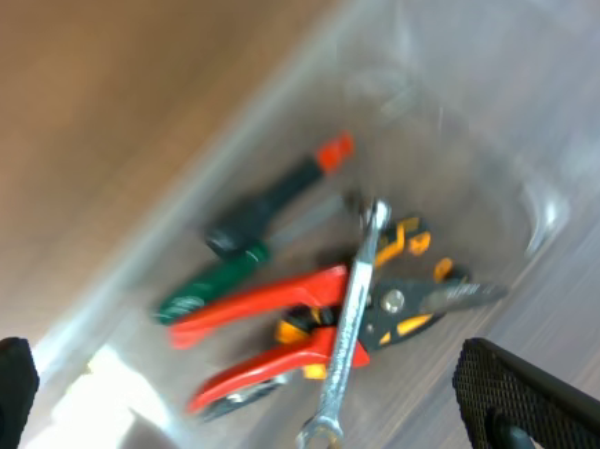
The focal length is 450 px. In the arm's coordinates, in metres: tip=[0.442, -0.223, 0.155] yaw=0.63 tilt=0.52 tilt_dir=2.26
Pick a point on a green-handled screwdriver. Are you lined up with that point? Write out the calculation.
Green-handled screwdriver: pixel (218, 278)
Going straight down, the gripper lands at: (256, 279)
Gap right in the picture ~ -0.021 m
Gap up in the picture ~ 0.002 m
Picture right, in the arm's axes = (cos(yaw), sin(yaw)) = (cos(0.63), sin(0.63)) = (0.808, 0.589)
Picture up, in the arm's axes = (-sin(yaw), cos(yaw)) = (-0.589, 0.808)
Move = gap right * picture right + gap up * picture up = -0.021 * (0.808, 0.589) + 0.002 * (-0.589, 0.808) = (-0.018, -0.011) m
Target = tip + move = (0.442, -0.223) + (-0.018, -0.011) = (0.424, -0.234) m
Distance to move = sqrt((-0.018)**2 + (-0.011)**2) = 0.021 m
Lined up (within 0.02 m)? 0.021 >= 0.02, so no
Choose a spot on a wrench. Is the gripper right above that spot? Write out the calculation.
Wrench: pixel (323, 426)
Going straight down, the gripper lands at: (256, 279)
Gap right in the picture ~ 0.039 m
Gap up in the picture ~ -0.081 m
Picture right, in the arm's axes = (cos(yaw), sin(yaw)) = (cos(0.63), sin(0.63)) = (0.808, 0.589)
Picture up, in the arm's axes = (-sin(yaw), cos(yaw)) = (-0.589, 0.808)
Move = gap right * picture right + gap up * picture up = 0.039 * (0.808, 0.589) + (-0.081) * (-0.589, 0.808) = (0.079, -0.042) m
Target = tip + move = (0.442, -0.223) + (0.079, -0.042) = (0.521, -0.265) m
Distance to move = sqrt(0.079**2 + (-0.042)**2) = 0.089 m
Lined up (within 0.02 m)? 0.089 >= 0.02, so no
